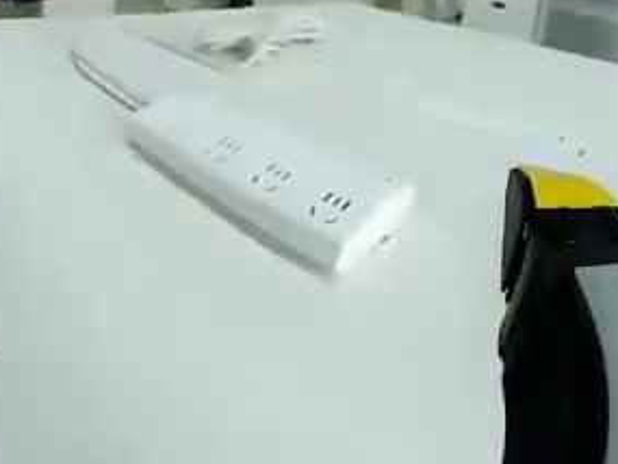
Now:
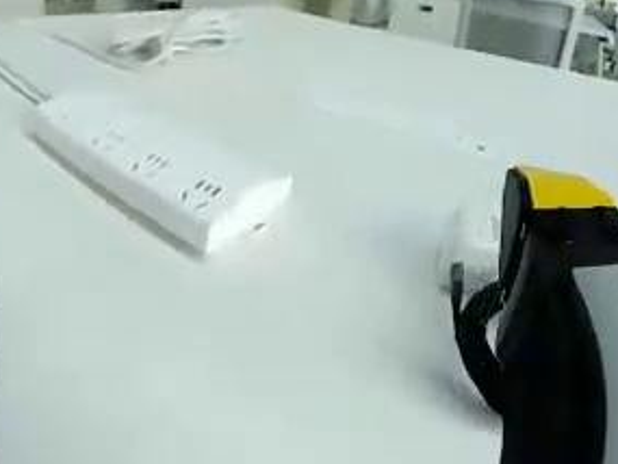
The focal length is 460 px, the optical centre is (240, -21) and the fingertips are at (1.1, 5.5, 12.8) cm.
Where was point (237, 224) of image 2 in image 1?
[366, 239]
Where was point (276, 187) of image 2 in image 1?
[399, 197]
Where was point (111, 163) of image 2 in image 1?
[226, 176]
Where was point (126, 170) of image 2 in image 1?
[245, 183]
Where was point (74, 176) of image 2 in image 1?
[184, 189]
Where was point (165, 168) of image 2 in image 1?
[288, 180]
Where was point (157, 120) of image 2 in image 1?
[262, 124]
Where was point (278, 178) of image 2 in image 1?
[400, 187]
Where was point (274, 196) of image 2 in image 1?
[397, 206]
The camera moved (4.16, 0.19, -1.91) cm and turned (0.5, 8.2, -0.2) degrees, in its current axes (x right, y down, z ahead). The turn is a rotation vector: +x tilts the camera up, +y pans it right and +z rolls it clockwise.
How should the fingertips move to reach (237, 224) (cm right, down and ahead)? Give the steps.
In image 1: (366, 239)
Lens distortion: too large to triangulate
Depth ≈ 25.9 cm
Right of the camera ≈ -0.2 cm
Down from the camera ≈ 15.4 cm
Offset = (right, down, depth) - fingertips = (-0.2, 15.4, 25.9) - (1.1, 5.5, 12.8) = (-1.3, 9.9, 13.1) cm
Between the fingers? no
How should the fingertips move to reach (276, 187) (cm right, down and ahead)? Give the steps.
In image 1: (399, 197)
Lens distortion: too large to triangulate
Depth ≈ 29.0 cm
Right of the camera ≈ 2.4 cm
Down from the camera ≈ 14.2 cm
Offset = (right, down, depth) - fingertips = (2.4, 14.2, 29.0) - (1.1, 5.5, 12.8) = (1.3, 8.7, 16.2) cm
Between the fingers? no
